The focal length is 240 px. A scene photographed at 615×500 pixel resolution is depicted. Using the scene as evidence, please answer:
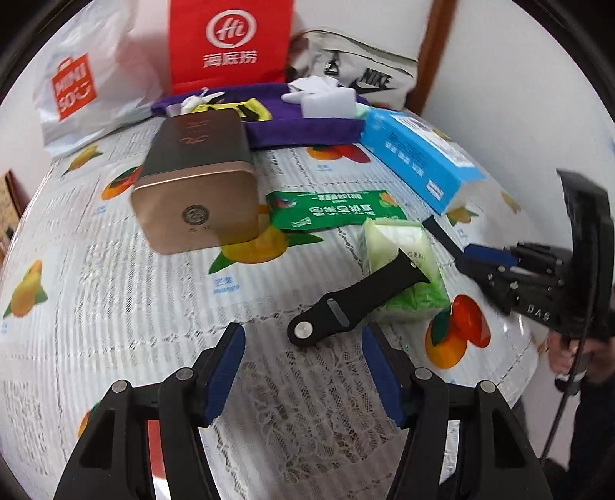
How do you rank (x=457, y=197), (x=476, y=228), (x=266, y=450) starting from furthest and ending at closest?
(x=476, y=228) → (x=457, y=197) → (x=266, y=450)

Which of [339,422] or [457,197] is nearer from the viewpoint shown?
[339,422]

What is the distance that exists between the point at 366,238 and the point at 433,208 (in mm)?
135

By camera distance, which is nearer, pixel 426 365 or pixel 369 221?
pixel 426 365

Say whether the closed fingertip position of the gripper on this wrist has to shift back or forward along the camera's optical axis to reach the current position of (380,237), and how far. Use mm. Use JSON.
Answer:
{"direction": "forward", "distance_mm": 28}

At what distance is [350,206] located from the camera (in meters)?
0.203

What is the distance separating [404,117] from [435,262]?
0.738 feet

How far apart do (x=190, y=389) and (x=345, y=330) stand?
9.1cm

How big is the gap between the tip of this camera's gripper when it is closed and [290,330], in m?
0.009

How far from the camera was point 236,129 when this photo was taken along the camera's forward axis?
0.151m

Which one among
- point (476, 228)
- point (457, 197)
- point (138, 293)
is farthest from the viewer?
point (476, 228)

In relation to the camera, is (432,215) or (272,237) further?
(432,215)

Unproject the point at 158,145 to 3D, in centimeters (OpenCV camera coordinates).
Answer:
(-10.4, -8.8, 13.0)

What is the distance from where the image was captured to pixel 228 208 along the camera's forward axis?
0.461 feet

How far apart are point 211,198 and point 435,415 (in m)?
0.149

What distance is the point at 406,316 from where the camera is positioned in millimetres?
144

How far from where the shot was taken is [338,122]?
0.829 feet

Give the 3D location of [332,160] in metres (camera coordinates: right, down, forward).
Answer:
(0.034, -0.123, 0.254)

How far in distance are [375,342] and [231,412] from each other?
83mm

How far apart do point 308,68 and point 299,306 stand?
0.499m

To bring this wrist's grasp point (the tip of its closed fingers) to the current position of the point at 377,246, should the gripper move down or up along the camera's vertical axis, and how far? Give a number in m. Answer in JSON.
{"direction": "up", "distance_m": 0.049}

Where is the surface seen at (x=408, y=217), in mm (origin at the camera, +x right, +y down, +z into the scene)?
(106, -50, 217)

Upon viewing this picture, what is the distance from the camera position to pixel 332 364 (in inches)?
5.11

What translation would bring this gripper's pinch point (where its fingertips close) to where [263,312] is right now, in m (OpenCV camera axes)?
(-0.024, -0.007, 0.010)

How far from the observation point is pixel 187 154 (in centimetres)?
12.4

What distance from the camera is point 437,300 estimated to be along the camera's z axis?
5.50 inches

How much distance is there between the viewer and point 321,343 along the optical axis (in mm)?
136
